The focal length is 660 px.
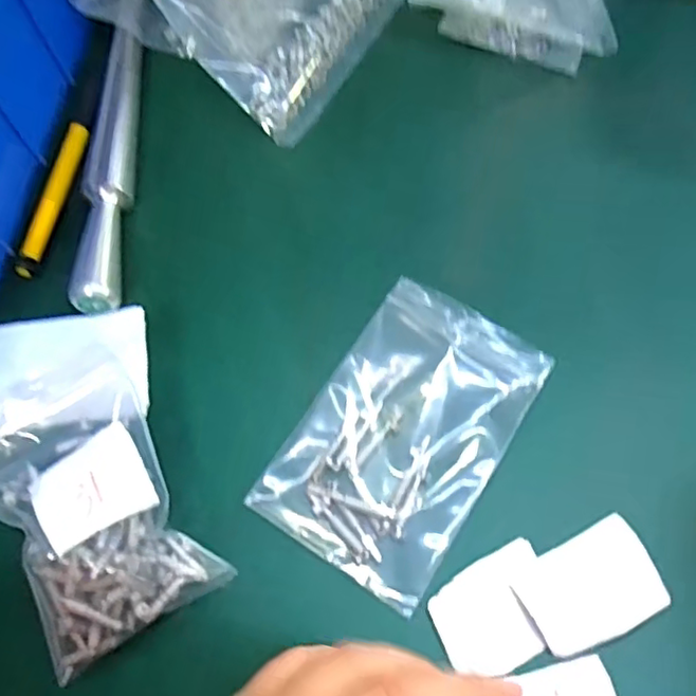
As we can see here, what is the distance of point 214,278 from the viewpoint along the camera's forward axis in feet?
1.061

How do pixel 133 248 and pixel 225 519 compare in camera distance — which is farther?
pixel 133 248

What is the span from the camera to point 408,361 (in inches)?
11.82

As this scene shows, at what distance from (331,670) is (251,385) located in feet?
0.417

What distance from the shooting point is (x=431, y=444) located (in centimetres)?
28.0

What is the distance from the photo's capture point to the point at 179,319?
1.026 ft

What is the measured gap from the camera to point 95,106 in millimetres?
346

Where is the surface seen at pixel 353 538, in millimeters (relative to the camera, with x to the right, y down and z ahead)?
(2, 77, 266)

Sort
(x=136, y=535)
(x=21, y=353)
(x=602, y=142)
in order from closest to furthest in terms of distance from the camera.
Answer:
(x=136, y=535), (x=21, y=353), (x=602, y=142)

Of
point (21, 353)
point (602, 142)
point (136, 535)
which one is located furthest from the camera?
point (602, 142)

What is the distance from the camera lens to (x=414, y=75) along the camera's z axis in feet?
1.198

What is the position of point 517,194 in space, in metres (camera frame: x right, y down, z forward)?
(0.087, -0.079, 0.337)

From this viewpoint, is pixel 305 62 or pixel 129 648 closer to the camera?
pixel 129 648

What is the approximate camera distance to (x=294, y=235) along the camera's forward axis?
0.329 m

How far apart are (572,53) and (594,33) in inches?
0.70

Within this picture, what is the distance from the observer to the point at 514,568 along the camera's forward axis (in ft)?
0.854

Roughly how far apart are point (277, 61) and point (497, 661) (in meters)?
0.311

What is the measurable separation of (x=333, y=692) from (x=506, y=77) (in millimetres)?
316

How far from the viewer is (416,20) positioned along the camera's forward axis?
0.375 m

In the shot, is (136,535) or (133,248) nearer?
(136,535)

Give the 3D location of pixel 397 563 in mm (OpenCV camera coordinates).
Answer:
(20, 86, 262)

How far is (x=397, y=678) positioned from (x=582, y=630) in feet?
0.268

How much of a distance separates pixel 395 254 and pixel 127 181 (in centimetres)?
14.1
